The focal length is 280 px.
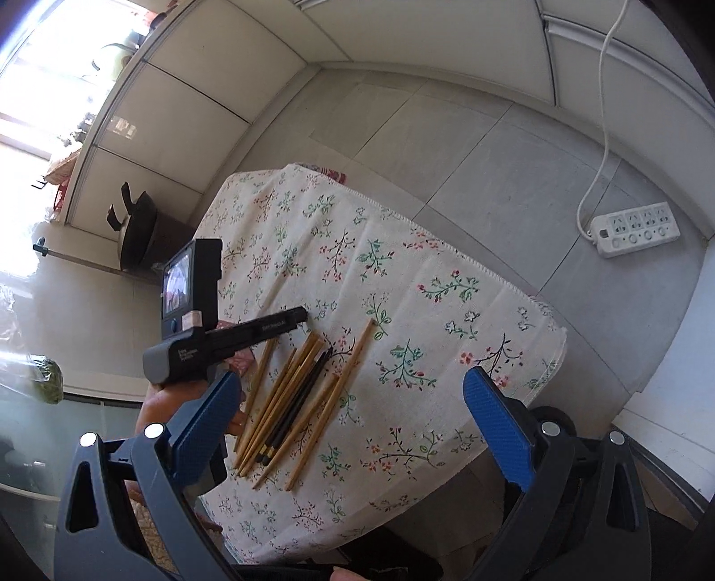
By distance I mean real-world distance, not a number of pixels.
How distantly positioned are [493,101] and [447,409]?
709mm

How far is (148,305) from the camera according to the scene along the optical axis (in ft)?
2.93

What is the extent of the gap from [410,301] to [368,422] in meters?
0.12

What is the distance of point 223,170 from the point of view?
1122mm

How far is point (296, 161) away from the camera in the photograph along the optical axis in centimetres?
88.3

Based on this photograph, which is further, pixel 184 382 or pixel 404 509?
pixel 404 509

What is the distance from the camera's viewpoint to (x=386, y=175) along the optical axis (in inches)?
25.13

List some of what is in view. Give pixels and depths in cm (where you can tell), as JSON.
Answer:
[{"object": "desk", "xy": [447, 313], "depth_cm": 22.3}, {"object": "chopsticks", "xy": [294, 393], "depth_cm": 29.8}, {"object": "white power strip", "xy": [634, 228]}]

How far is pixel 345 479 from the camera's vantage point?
0.24 meters

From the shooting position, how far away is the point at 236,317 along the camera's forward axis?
40.4 cm

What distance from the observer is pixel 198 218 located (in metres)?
1.20

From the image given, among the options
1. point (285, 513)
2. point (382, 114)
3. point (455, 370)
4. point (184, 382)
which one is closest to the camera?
point (184, 382)

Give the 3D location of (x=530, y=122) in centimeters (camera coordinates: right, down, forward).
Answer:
(40.4, -39.4, 43.7)

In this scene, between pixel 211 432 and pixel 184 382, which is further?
pixel 184 382

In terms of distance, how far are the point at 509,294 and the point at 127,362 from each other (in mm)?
979

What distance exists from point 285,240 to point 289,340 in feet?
0.45

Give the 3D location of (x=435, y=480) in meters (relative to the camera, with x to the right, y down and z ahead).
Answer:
(0.074, 0.164, 0.197)

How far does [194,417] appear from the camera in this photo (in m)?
0.07
